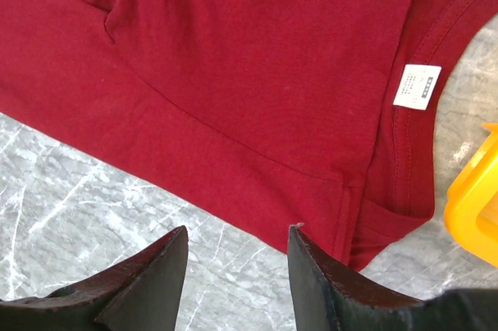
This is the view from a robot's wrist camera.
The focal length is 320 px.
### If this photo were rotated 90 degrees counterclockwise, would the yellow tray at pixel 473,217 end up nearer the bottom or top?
top

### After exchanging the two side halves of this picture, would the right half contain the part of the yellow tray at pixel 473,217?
no

